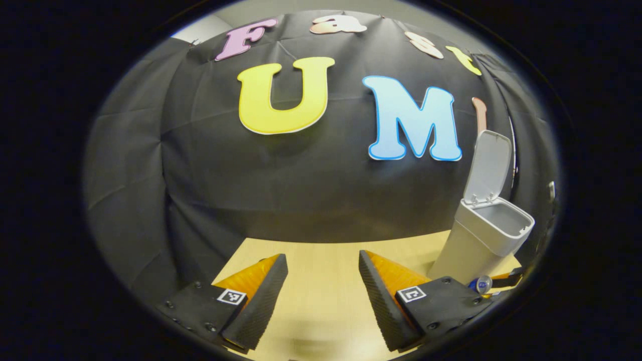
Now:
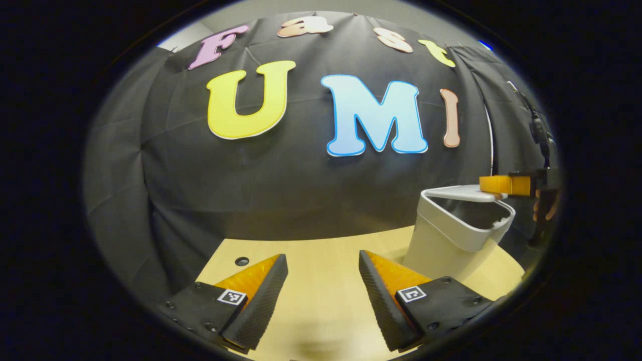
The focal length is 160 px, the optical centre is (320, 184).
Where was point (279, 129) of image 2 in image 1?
[317, 127]
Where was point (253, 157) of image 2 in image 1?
[288, 155]
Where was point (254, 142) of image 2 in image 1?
[289, 139]
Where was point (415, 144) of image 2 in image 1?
[450, 152]
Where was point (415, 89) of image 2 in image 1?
[450, 96]
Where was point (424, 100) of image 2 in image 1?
[458, 108]
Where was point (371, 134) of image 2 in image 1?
[411, 139]
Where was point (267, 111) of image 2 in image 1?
[306, 107]
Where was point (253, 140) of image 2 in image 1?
[289, 137]
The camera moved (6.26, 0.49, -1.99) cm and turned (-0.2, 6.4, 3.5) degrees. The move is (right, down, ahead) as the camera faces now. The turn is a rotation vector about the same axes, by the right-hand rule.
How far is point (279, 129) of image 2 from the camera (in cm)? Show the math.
Same point in image 1: (317, 127)
Lens distortion: too large to triangulate
Depth by eye: about 46.7 cm
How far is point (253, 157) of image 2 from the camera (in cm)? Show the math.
Same point in image 1: (288, 155)
Lens distortion: too large to triangulate
Depth by eye: about 48.6 cm
